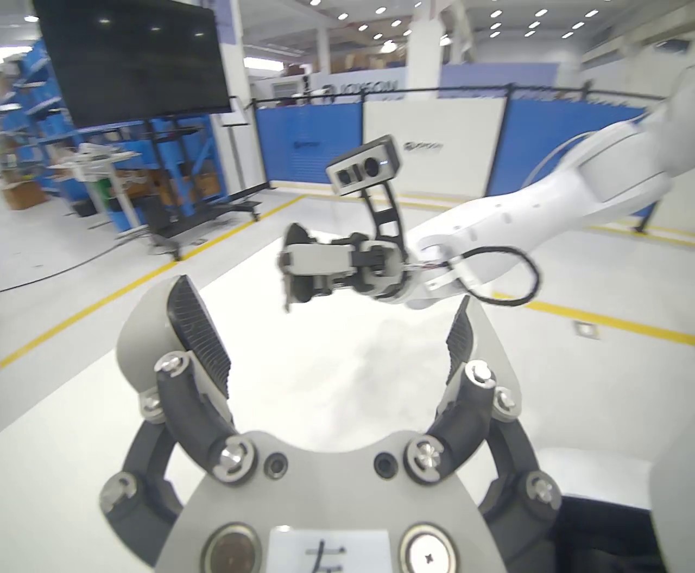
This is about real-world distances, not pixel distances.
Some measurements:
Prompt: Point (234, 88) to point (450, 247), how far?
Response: about 13.6 feet

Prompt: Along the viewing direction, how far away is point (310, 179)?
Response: about 12.7 feet

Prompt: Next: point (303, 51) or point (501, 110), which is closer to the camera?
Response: point (501, 110)

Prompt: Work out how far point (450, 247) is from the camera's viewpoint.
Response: about 1.0 feet

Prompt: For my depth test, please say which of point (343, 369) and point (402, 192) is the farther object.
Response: point (402, 192)

